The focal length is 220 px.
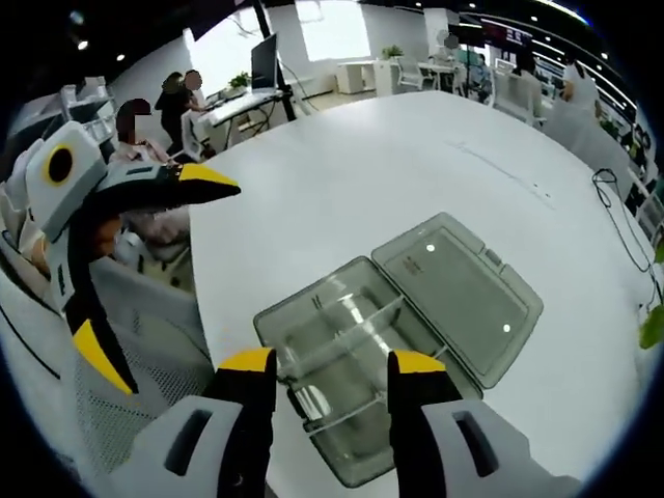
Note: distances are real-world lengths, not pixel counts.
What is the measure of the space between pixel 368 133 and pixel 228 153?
0.415 meters

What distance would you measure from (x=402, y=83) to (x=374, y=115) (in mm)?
3127

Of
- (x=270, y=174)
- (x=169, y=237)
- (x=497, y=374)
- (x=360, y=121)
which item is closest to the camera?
(x=497, y=374)

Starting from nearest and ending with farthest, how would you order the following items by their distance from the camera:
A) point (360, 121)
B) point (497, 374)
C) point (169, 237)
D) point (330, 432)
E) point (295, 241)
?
1. point (497, 374)
2. point (330, 432)
3. point (295, 241)
4. point (360, 121)
5. point (169, 237)

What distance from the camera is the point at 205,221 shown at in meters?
0.357

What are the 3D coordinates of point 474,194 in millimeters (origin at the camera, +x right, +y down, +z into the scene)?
(226, -95, 288)

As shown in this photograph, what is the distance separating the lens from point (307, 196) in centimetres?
34.1

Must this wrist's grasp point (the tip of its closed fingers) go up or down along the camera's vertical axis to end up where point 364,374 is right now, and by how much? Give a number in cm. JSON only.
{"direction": "down", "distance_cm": 4.4}

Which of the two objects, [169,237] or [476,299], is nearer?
[476,299]

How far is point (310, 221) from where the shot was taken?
303 mm

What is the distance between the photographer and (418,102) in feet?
2.114

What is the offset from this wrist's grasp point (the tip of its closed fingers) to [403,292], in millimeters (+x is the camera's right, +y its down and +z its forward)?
(54, -30, 47)

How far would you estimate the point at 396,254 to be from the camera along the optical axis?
0.210 meters

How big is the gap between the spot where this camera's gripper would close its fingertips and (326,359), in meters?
0.058

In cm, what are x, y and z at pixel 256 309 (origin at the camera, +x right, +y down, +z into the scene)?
(-8.5, 6.3, 23.0)

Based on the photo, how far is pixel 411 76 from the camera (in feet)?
7.571

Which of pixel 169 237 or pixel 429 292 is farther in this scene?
pixel 169 237

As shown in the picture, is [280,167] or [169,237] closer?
[280,167]

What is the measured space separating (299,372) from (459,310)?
14.6 centimetres

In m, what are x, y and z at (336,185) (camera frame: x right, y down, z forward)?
(0.006, -0.113, 0.348)

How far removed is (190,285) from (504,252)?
1.519m

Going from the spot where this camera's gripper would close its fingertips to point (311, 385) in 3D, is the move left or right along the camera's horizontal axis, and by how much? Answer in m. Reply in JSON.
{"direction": "left", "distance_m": 0.023}

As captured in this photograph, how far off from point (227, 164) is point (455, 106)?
83.7 cm

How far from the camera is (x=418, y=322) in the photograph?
16.3 cm

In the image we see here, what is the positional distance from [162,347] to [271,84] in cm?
80.8

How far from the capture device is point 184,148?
61.64 inches

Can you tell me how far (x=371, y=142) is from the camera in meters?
0.434
